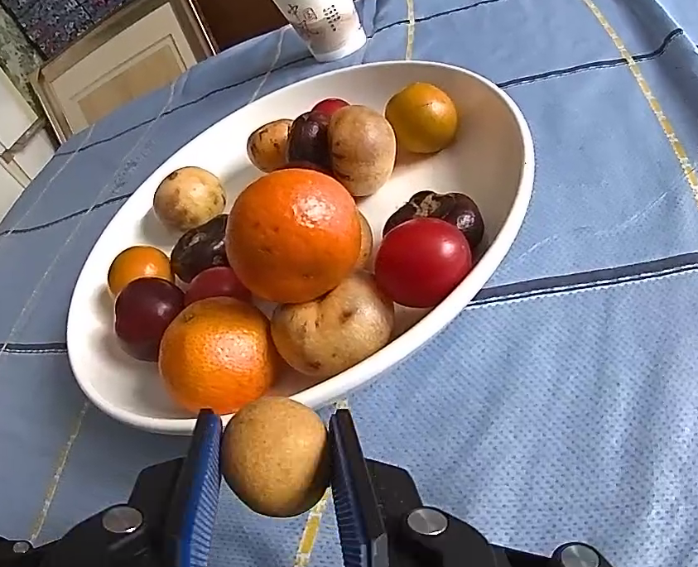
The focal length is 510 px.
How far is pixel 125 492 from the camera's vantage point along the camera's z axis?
8.05 inches

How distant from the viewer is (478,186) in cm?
23.0

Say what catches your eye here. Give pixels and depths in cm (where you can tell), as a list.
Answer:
- round table [688,353]: 14.9 cm
- white oval plate [510,180]
- small tan round fruit [274,457]: 11.0 cm

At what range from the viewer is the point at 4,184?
1.306m

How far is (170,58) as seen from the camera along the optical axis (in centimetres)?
123.6

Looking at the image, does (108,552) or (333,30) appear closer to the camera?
(108,552)

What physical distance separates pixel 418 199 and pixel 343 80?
15.1 centimetres

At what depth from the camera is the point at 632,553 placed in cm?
11.8

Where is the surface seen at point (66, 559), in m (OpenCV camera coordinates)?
(-0.041, 0.042, 0.059)

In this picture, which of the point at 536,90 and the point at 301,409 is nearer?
the point at 301,409

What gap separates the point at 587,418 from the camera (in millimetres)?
154

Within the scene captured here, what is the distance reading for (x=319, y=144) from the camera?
256mm

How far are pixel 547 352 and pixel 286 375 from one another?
98 mm

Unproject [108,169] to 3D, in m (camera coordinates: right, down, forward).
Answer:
(-0.264, -0.130, 0.511)

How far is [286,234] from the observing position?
155 mm

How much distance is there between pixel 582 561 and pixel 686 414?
10.3cm

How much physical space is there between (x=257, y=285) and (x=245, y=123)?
0.681ft

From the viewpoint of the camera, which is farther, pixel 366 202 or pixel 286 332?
pixel 366 202
